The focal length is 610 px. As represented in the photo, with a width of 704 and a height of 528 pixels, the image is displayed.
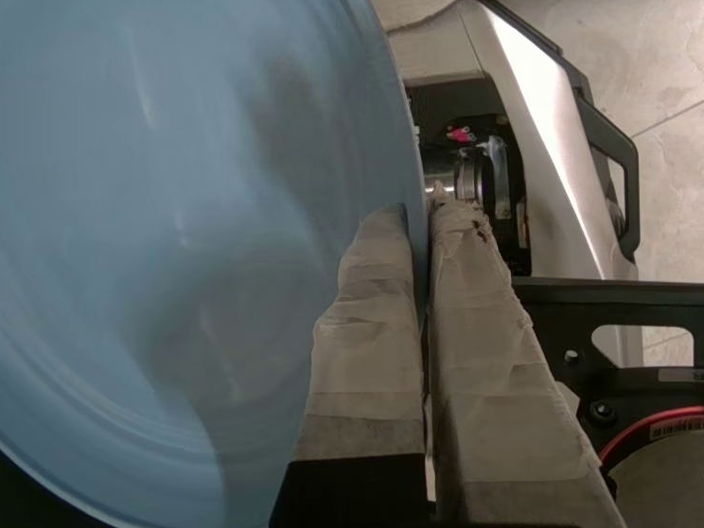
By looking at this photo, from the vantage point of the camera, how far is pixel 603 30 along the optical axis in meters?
0.889

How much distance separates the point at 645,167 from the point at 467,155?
1.065 ft

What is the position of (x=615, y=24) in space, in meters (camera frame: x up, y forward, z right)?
(0.356, 0.879, 0.392)

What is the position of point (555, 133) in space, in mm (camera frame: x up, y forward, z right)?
(161, 741, 253)

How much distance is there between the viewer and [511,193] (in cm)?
79.1

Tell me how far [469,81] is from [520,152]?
0.360 feet

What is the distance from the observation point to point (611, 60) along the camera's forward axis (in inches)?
35.36

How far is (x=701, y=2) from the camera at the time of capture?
32.30 inches

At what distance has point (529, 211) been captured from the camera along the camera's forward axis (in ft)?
2.584

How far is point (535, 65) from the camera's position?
732 mm

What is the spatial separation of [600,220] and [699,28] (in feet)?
1.108

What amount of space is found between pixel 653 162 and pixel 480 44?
37.2cm

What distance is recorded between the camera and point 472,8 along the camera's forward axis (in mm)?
727

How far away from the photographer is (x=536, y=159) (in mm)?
753
